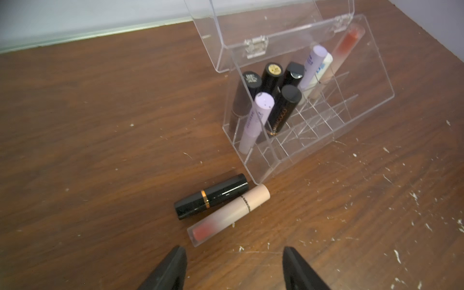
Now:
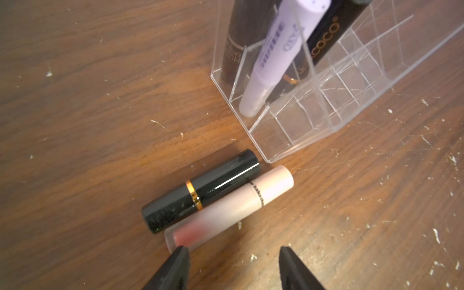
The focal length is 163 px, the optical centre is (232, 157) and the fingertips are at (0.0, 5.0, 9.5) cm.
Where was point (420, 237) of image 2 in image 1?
[381, 255]
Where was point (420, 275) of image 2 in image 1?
[381, 287]
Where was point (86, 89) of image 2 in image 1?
[149, 133]
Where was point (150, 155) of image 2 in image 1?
[181, 174]
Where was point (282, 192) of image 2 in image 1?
[261, 203]
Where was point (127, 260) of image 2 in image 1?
[160, 237]
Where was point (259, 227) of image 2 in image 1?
[247, 228]
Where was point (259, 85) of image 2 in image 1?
[247, 136]
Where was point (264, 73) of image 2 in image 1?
[249, 131]
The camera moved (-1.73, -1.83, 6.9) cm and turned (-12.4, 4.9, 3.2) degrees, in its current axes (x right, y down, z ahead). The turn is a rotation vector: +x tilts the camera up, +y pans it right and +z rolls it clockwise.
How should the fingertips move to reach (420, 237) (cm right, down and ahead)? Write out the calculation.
In image 1: (381, 255)
Lens distortion: small
Corrected for the turn = (381, 255) rotated by (12.4, -4.9, -3.2) degrees = (349, 201)
Shift in x = 349 - 420 = -71 px
Pixels from centre = 349 - 232 = 117 px
Depth = (focal length * move right - pixels from centre * move ahead) / shift = (163 * (-1.73) - 117 * 6.9) / (-71) = (-281.99 - 807.3) / (-71) = -1089.29 / (-71) = 15.3 cm
Right of the camera ~ 17.8 cm
Down from the camera ~ 7.0 cm
From the fingertips = (right, down, depth) - fingertips = (17.8, 7.0, 15.3) - (0.0, 5.0, 9.5) = (17.8, 2.0, 5.8) cm
Between the fingers? no
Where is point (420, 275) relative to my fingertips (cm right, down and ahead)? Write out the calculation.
In image 1: (381, 287)
Lens distortion: small
Corrected for the turn = (381, 287) rotated by (12.4, -4.9, -3.2) degrees = (346, 225)
Shift in x = 346 - 420 = -74 px
Pixels from centre = 346 - 232 = 114 px
Depth = (focal length * move right - pixels from centre * move ahead) / shift = (163 * (-1.73) - 114 * 6.9) / (-74) = (-281.99 - 786.6) / (-74) = -1068.59 / (-74) = 14.4 cm
Right of the camera ~ 16.8 cm
Down from the camera ~ 9.8 cm
From the fingertips = (right, down, depth) - fingertips = (16.8, 9.8, 14.4) - (0.0, 5.0, 9.5) = (16.8, 4.8, 4.9) cm
Between the fingers? no
